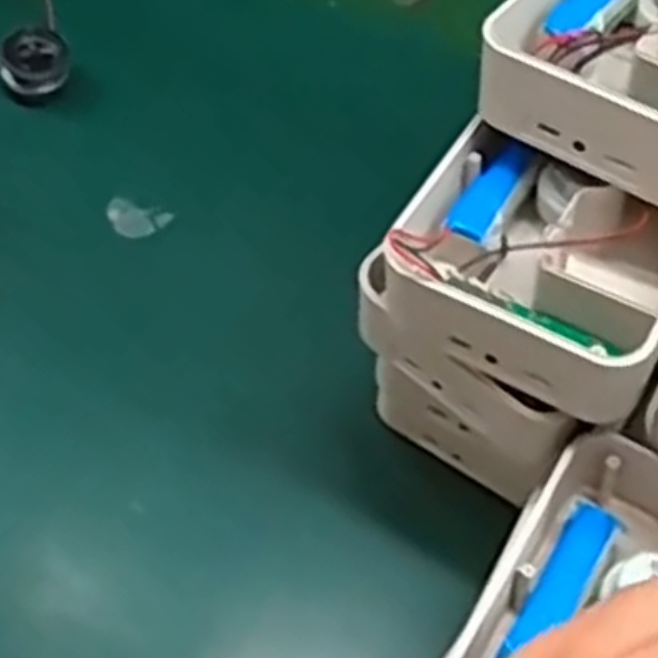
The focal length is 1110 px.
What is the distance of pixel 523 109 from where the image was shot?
0.40 m

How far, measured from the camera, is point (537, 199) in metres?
0.43

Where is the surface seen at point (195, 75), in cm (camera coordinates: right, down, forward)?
(-8.1, -15.3, 65.4)

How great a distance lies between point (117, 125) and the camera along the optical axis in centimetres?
60.8

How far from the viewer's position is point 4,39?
2.028 ft

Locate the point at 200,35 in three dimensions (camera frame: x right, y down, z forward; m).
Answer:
(-0.080, -0.182, 0.671)

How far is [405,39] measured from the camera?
0.70 meters

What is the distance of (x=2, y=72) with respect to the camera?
2.048 feet

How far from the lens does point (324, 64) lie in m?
0.69

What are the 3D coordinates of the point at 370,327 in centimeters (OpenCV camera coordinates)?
(1.7, -0.2, 45.2)

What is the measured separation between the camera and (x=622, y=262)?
0.42m

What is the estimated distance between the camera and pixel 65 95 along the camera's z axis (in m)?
0.61
